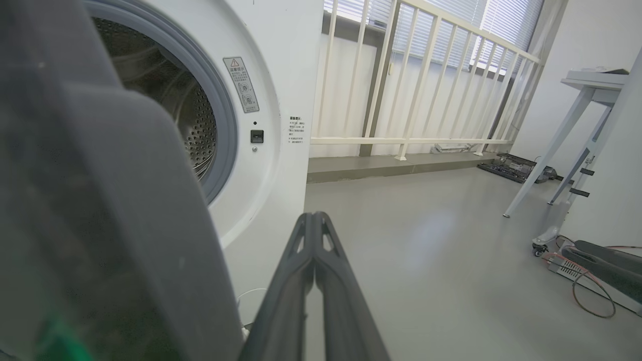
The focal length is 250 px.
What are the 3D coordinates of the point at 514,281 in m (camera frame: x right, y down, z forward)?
(0.656, 0.354, 0.821)

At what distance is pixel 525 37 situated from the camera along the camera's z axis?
2125 mm

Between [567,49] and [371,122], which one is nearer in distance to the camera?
[371,122]

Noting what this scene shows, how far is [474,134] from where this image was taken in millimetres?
2152

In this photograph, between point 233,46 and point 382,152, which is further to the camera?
point 382,152

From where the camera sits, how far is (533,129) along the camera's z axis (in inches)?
86.32

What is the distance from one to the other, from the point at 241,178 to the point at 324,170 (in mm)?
1052

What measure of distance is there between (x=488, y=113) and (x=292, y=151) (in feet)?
7.626

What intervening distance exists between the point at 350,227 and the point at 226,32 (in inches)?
33.23

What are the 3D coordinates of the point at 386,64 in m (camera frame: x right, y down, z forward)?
(0.390, -0.661, 1.456)

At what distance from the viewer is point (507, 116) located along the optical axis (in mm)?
2254

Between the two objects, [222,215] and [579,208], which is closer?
[222,215]

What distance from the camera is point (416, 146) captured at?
6.271ft

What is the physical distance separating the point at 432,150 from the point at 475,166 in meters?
0.473

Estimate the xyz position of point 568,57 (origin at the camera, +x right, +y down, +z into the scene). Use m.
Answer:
(2.079, -1.003, 1.966)

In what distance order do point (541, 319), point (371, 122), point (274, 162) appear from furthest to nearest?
1. point (371, 122)
2. point (541, 319)
3. point (274, 162)

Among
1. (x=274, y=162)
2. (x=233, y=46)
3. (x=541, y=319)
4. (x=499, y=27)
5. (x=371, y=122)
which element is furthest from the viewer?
(x=499, y=27)

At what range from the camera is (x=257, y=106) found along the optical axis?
15.13 inches

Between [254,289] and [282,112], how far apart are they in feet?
1.184

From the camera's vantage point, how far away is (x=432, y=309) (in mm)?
676

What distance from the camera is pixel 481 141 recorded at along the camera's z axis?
217.7 cm

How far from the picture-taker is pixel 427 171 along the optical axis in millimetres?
1829

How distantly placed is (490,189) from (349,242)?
1283 mm
